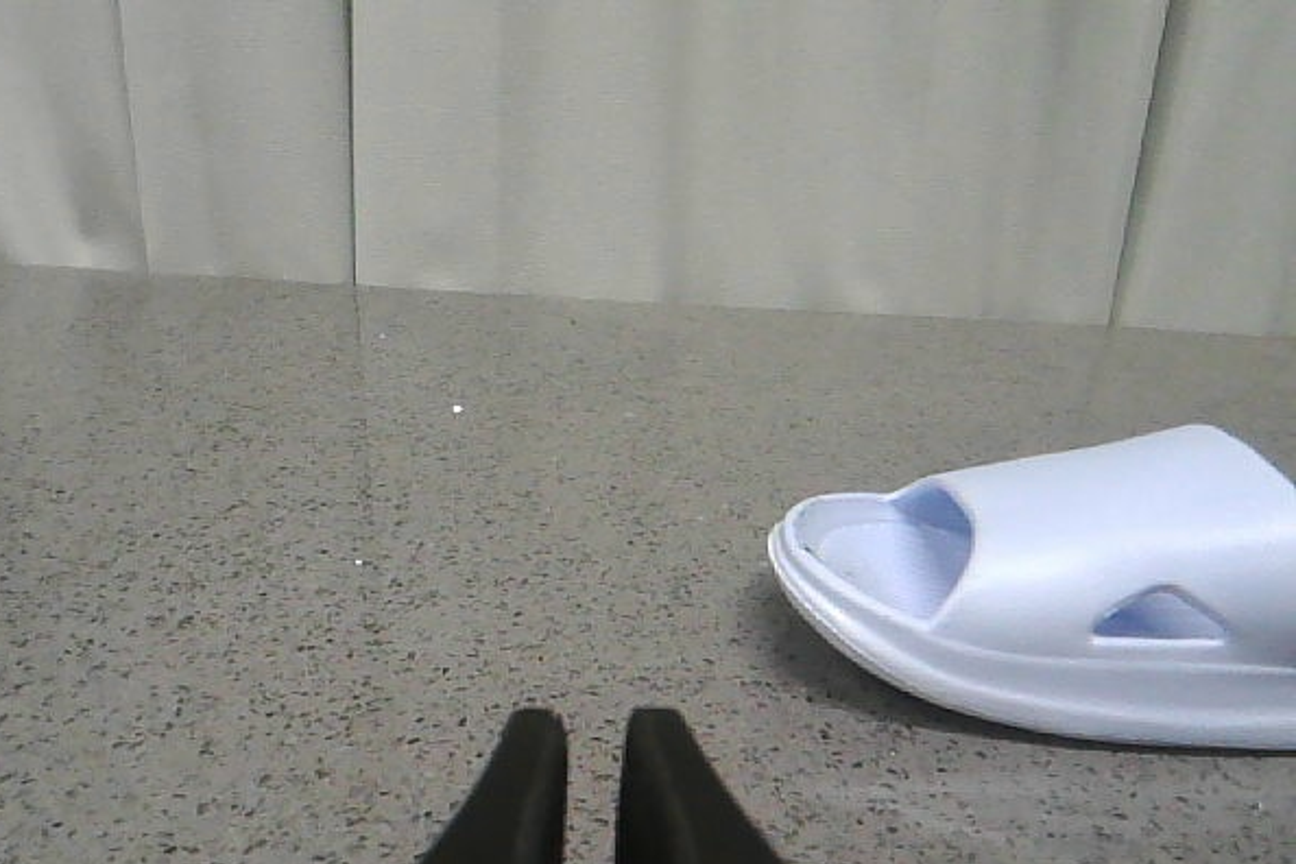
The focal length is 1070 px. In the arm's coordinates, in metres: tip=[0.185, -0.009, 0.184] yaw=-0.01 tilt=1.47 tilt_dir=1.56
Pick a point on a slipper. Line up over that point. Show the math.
Slipper: pixel (1094, 590)
Where the gripper would land: below the picture
Offset right in the picture ~ 0.121 m
Offset up in the picture ~ 0.127 m
Picture right, in the arm's axes = (cos(yaw), sin(yaw)) = (cos(-0.01), sin(-0.01)) = (1.000, -0.010)
Picture up, in the arm's axes = (-sin(yaw), cos(yaw)) = (0.010, 1.000)
Move = offset right * picture right + offset up * picture up = 0.121 * (1.000, -0.010) + 0.127 * (0.010, 1.000) = (0.122, 0.126) m
Goal = tip + move = (0.185, -0.009) + (0.122, 0.126) = (0.307, 0.117) m
Length of the move = sqrt(0.122**2 + 0.126**2) = 0.175 m
Lined up to begin with (within 0.02 m)? 0.175 >= 0.02, so no
